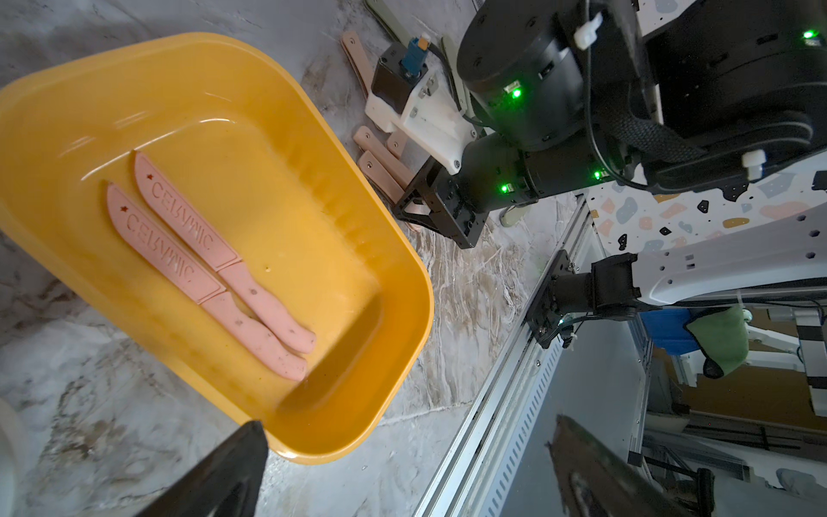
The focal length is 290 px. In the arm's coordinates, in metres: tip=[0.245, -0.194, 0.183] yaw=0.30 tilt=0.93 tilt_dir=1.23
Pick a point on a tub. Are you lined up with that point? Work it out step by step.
Tub: pixel (358, 210)
Spot straight below the gripper: (271, 380)
Gap right in the image ≈ 0.046 m
Gap up in the image ≈ 0.128 m
Image right, in the arm's axes = (cos(yaw), sin(yaw)) = (cos(0.30), sin(0.30)) = (0.955, 0.296)
Image up, in the arm's axes = (-sin(yaw), cos(yaw)) = (-0.296, 0.955)
Move = gap right × image right + gap up × image up = 0.046 × (0.955, 0.296) + 0.128 × (-0.296, 0.955) = (0.006, 0.136) m
Goal = tip + move = (0.245, -0.194) + (0.006, 0.136) = (0.251, -0.058) m
Length of the move = √(0.006² + 0.136²) = 0.136 m
Lined up (within 0.02 m)? 0.136 ≥ 0.02, so no
